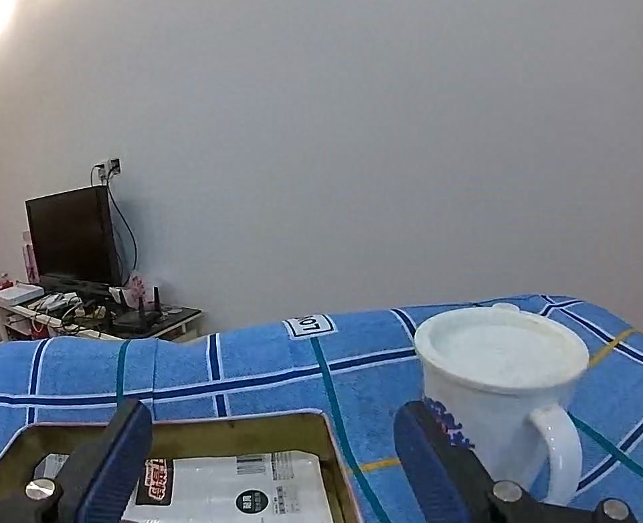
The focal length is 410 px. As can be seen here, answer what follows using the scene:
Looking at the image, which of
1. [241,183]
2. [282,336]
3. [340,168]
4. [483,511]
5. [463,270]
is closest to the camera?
[483,511]

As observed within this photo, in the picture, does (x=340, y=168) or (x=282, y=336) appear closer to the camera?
(x=282, y=336)

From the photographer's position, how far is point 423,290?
1.18 meters

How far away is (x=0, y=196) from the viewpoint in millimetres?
2295

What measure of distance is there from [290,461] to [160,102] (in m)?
1.57

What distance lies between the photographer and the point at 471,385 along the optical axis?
172mm

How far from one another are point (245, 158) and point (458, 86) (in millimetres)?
731

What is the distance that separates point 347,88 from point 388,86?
0.410ft

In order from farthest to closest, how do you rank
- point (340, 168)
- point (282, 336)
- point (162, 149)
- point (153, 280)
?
point (153, 280), point (162, 149), point (340, 168), point (282, 336)

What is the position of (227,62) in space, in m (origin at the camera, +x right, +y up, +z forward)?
(-0.309, 0.705, 1.298)

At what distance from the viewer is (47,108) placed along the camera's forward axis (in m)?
1.83

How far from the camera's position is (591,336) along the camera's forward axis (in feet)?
0.95

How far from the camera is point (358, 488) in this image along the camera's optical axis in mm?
227

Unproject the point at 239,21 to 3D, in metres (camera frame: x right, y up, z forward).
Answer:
(-0.258, 0.843, 1.241)

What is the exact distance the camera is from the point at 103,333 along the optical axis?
4.347 ft

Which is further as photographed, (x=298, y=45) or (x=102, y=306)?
(x=102, y=306)

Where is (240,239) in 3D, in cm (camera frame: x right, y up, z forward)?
(-28.2, 7.9, 142.6)

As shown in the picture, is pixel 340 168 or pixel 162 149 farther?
pixel 162 149

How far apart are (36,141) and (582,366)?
2.63 meters

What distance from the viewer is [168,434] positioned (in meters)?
0.23

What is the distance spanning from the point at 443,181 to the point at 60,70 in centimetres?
200.2

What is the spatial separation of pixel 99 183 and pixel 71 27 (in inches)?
37.28

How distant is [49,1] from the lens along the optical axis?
1.68 metres
